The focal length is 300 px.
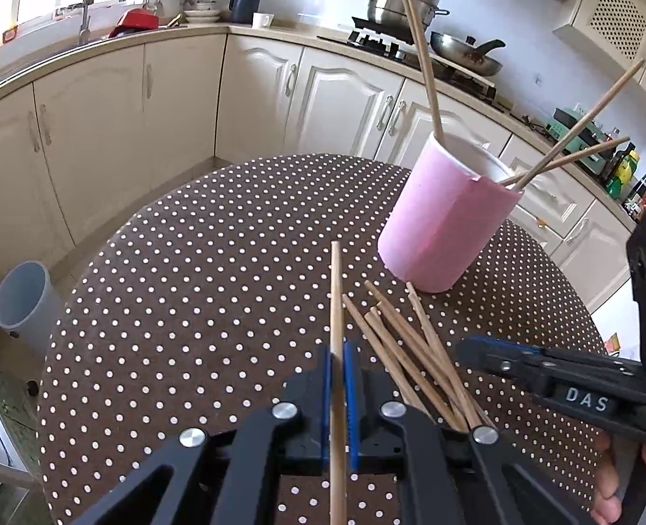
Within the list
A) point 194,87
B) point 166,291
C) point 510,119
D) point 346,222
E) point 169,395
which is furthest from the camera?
point 194,87

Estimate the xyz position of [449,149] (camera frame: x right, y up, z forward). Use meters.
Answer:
(0.096, 0.087, 0.201)

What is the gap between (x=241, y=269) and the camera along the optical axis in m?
0.197

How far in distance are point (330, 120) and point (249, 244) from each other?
959mm

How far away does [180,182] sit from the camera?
129.8 cm

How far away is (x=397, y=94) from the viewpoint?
0.849m

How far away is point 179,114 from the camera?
105.0 centimetres

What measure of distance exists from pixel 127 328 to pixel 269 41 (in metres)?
1.205

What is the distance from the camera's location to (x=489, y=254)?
0.937ft

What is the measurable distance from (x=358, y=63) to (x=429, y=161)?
0.909 metres

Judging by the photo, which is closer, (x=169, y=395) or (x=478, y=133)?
(x=169, y=395)

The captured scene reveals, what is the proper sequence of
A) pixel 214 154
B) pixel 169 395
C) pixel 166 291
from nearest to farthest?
pixel 169 395, pixel 166 291, pixel 214 154

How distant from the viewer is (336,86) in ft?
3.049

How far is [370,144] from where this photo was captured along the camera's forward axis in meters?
0.998

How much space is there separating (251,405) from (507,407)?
6.86 inches

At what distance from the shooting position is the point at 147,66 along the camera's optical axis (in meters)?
0.756

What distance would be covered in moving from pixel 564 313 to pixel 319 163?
335 mm

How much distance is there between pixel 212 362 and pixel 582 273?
125.3 centimetres

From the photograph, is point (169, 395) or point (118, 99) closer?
point (169, 395)

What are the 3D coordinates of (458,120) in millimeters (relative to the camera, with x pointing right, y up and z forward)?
(425, 459, 797)

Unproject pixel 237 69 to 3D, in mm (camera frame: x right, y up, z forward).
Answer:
(-377, 844, 1062)

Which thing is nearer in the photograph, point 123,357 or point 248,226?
point 123,357

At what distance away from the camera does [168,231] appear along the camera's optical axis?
20.3 centimetres
